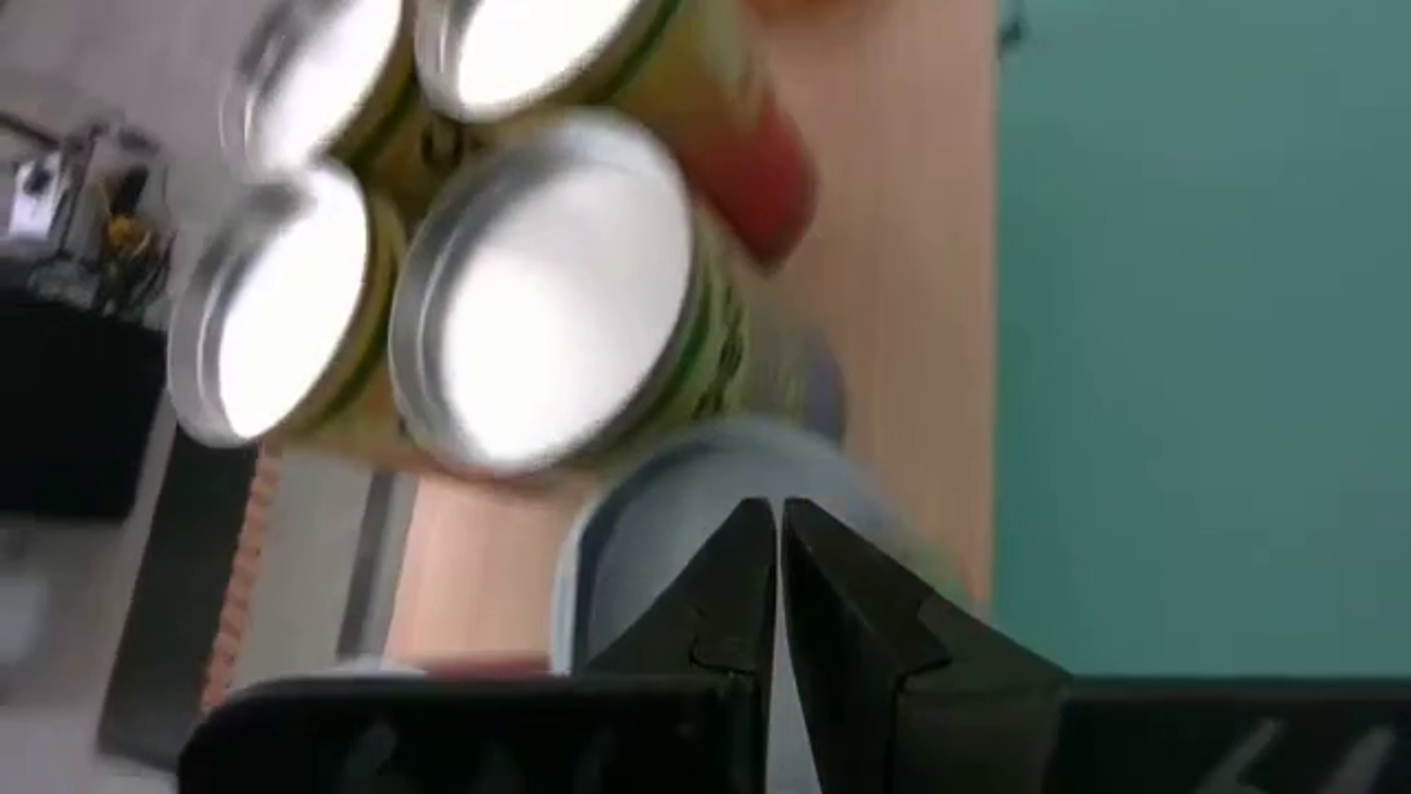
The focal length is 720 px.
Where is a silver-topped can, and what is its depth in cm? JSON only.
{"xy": [589, 331], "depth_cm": 12.5}
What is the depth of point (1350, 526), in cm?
25.9
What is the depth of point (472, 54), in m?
0.157
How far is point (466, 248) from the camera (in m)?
0.143
